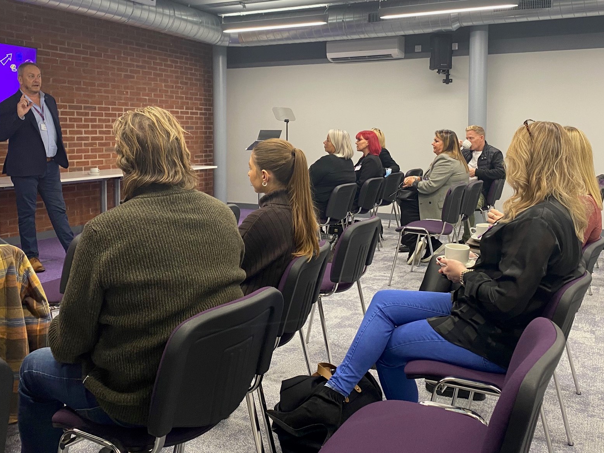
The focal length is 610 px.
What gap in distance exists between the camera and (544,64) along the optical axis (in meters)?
7.36

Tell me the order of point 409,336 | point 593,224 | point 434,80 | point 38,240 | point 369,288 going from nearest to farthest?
point 409,336 < point 593,224 < point 369,288 < point 38,240 < point 434,80

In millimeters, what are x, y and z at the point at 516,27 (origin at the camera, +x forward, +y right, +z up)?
(7428, 2652, 2463)

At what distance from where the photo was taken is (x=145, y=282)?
1473 mm

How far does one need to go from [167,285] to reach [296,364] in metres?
1.74

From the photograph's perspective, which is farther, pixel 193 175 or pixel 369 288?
pixel 369 288

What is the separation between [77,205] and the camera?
7.26 meters

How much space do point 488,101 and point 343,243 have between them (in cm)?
567

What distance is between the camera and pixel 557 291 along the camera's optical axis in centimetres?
192

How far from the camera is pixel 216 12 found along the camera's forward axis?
828cm

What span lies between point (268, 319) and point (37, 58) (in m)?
5.96

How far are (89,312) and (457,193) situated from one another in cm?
390

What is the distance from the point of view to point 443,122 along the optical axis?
26.4 feet

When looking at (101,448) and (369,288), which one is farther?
(369,288)

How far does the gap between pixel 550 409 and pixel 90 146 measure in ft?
20.4

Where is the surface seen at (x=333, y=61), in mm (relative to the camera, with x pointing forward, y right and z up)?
(8656, 456, 2364)

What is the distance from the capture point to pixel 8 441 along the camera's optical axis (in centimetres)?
224

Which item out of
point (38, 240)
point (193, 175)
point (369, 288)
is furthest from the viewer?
point (38, 240)

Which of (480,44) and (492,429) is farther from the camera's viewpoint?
(480,44)

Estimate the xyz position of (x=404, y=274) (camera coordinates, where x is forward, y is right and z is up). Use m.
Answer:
(5.16, 0.88, -0.41)

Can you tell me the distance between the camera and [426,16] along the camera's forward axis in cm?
712

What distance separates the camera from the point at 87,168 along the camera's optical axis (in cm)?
735

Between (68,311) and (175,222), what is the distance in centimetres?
33
